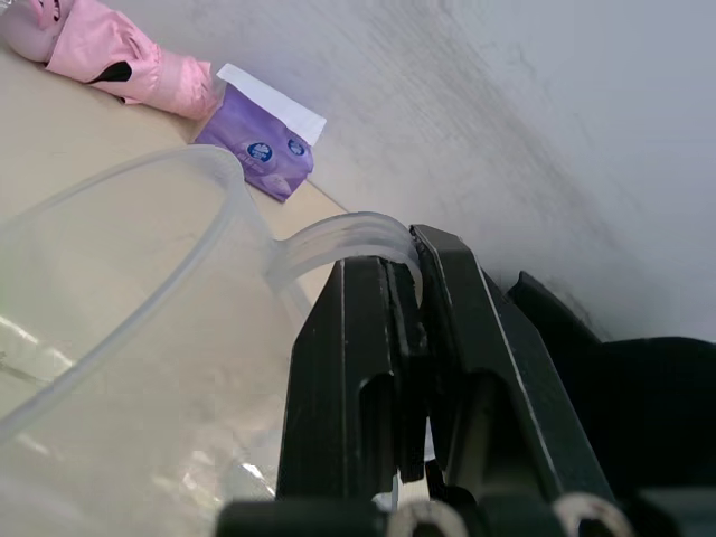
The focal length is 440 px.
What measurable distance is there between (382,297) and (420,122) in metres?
0.61

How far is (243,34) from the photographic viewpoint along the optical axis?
0.55 metres

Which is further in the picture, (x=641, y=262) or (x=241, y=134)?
(x=641, y=262)

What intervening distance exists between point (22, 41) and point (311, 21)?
30.7cm

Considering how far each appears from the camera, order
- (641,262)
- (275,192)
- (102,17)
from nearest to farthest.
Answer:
(102,17) < (275,192) < (641,262)

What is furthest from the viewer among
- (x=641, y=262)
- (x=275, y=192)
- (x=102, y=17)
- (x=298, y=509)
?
(x=641, y=262)

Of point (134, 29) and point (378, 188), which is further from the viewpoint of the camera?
point (378, 188)

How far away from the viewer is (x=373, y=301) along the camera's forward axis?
6.7 cm

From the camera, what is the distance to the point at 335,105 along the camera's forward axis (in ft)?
2.02

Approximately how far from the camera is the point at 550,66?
57.5 centimetres

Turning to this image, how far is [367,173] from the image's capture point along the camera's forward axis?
68.3 cm

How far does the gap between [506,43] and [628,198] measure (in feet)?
1.11

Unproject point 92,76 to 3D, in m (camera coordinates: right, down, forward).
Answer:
(-0.256, -0.182, 0.418)

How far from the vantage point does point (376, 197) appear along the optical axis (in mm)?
710

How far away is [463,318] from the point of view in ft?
0.21

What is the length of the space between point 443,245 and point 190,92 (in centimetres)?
48.4

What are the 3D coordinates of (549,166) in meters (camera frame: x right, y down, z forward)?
(0.299, -0.155, 0.679)

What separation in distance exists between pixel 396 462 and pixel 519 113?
2.139 feet

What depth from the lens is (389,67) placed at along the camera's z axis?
0.58 m

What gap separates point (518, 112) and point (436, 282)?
636 millimetres

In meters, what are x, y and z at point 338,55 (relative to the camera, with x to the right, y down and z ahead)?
(-0.025, -0.275, 0.572)

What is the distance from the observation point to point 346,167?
67.4 cm

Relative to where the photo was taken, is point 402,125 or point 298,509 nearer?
point 298,509
